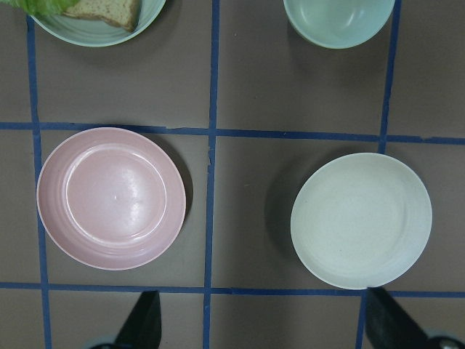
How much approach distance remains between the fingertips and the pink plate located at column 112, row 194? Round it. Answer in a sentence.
The pink plate located at column 112, row 194 lies ahead of the gripper tips, along the gripper axis, by 32cm.
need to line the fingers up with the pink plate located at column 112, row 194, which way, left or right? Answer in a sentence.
With the gripper as reference, the pink plate located at column 112, row 194 sits to the left.
